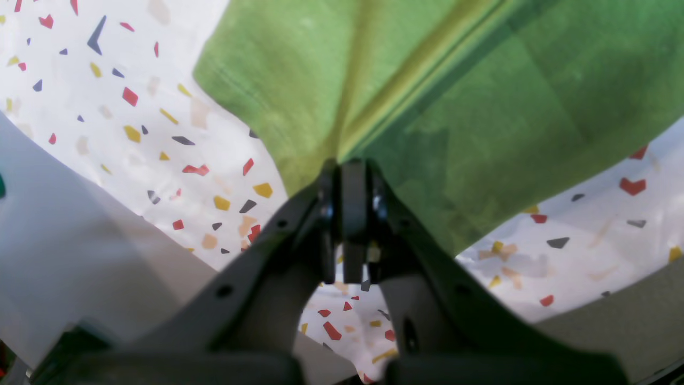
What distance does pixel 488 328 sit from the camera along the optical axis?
0.177 feet

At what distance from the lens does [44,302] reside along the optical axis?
37.2 cm

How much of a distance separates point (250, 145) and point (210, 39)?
0.059m

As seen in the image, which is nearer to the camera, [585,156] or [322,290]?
[585,156]

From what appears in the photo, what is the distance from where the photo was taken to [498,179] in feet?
0.468

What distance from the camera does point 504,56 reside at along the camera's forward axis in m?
0.118

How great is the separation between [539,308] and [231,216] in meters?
0.219

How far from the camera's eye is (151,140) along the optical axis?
0.192 metres

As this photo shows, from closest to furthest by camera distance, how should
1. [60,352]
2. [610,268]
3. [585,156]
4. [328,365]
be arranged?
[585,156]
[610,268]
[328,365]
[60,352]

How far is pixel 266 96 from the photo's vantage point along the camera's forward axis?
147 mm

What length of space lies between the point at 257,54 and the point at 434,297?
5.19 inches

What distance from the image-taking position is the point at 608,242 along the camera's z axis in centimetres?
15.7

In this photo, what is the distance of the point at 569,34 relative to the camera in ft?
0.360

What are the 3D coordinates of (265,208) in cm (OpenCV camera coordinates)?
(-5.7, 0.9, 20.2)

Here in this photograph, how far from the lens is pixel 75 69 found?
17.6 centimetres

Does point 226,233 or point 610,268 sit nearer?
point 610,268

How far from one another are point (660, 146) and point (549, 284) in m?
0.093

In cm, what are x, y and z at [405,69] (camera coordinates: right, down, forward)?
(2.5, -5.4, 12.4)

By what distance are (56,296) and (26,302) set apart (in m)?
0.095

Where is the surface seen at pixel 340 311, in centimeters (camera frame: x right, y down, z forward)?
(-0.6, 9.4, 23.4)

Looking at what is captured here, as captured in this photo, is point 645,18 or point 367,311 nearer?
point 645,18

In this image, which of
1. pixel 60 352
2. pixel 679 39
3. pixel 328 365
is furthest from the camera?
pixel 60 352
